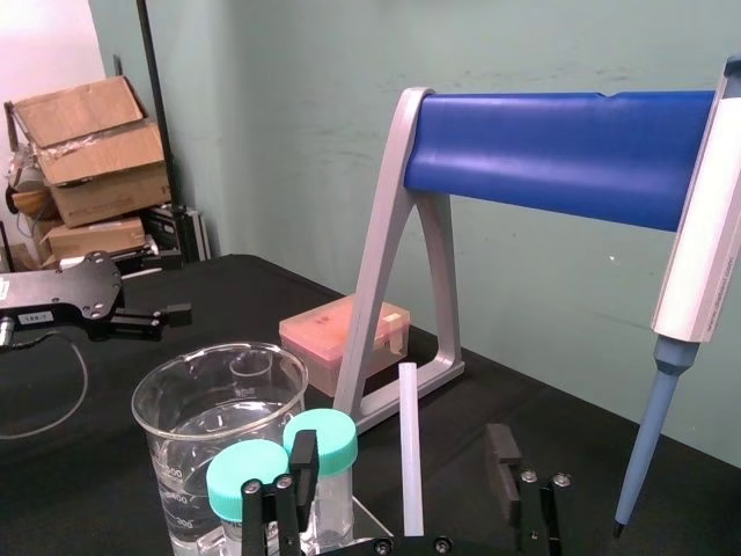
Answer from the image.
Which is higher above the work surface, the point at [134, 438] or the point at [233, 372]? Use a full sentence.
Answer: The one that's higher is the point at [233, 372].
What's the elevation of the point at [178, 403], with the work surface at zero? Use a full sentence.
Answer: The point at [178, 403] is 0.096 metres above the work surface.
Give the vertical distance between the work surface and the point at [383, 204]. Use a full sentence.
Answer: Measured up from the work surface, the point at [383, 204] is at 0.192 metres.
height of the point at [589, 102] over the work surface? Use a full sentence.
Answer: The point at [589, 102] is 0.264 metres above the work surface.
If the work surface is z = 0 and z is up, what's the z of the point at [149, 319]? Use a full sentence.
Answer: The point at [149, 319] is 0.107 metres above the work surface.
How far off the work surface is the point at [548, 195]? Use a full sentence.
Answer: Relative to the work surface, the height of the point at [548, 195] is 0.213 metres.
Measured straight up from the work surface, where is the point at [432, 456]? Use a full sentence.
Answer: Measured up from the work surface, the point at [432, 456] is at 0.000 metres.
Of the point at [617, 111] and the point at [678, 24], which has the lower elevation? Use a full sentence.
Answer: Of the point at [617, 111] and the point at [678, 24], the point at [617, 111] is lower.
